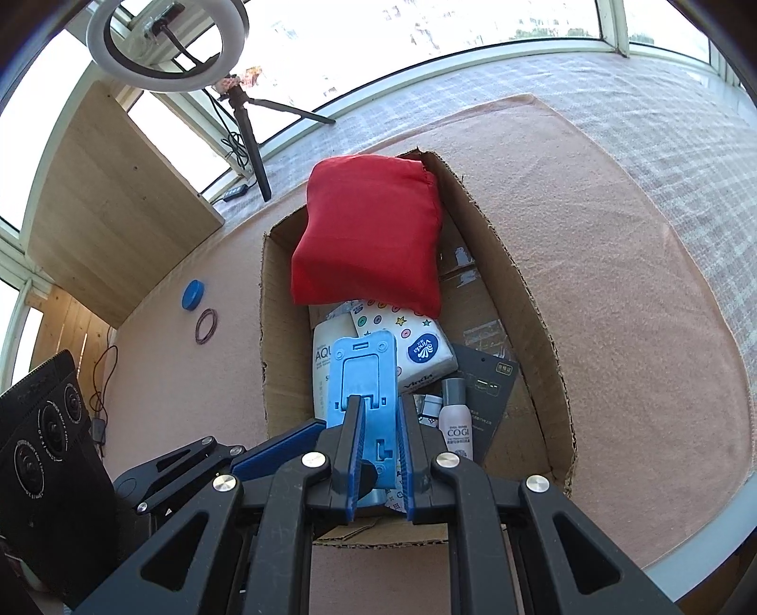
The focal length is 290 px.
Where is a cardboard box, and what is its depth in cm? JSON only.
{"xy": [487, 300], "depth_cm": 20.4}
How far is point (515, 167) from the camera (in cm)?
23.9
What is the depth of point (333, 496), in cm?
6.8
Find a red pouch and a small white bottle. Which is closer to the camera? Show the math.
Red pouch: pixel (369, 242), depth: about 18.0 cm
Small white bottle: pixel (455, 428), depth: about 15.9 cm
Compare the depths: 15.9 < 18.0
Closer to the camera: small white bottle
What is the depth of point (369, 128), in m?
0.371
